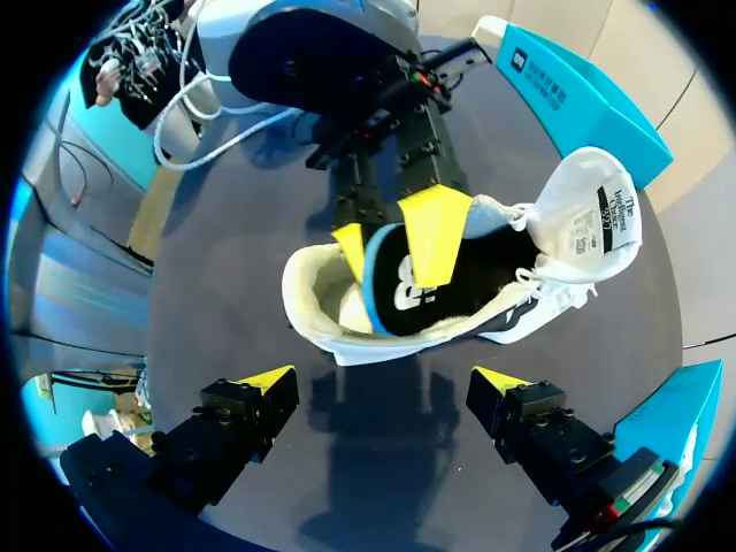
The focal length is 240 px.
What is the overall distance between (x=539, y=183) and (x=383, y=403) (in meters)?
0.330

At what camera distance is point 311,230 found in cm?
24.2

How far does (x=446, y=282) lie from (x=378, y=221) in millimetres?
50

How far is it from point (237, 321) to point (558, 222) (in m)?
0.284

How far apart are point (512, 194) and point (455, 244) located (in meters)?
0.225

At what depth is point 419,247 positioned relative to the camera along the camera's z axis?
0.307ft

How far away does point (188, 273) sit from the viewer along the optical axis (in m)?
0.232

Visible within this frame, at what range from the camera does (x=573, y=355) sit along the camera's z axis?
20.2 centimetres

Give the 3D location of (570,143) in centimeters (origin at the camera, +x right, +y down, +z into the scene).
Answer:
(29.4, -22.0, 24.7)

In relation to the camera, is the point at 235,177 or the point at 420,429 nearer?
the point at 420,429

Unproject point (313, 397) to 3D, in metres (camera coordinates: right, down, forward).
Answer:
(-0.065, 0.105, 0.199)

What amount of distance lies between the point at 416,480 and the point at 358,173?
258 millimetres

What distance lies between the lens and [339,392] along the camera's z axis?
0.200 m

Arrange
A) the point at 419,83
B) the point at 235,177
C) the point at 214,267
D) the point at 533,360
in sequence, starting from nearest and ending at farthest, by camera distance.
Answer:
the point at 419,83, the point at 533,360, the point at 214,267, the point at 235,177

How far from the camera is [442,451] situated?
0.183m

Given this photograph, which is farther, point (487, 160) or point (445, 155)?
point (487, 160)

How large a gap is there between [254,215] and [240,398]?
0.246 metres

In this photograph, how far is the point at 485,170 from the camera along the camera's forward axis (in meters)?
0.264

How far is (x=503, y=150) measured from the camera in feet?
0.906

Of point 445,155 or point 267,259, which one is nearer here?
point 445,155

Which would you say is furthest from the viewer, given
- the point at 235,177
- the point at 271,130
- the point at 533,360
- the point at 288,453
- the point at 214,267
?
the point at 271,130

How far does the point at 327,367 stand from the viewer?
206mm

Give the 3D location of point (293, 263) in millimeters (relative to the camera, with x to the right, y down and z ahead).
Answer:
(-41, -9, 105)
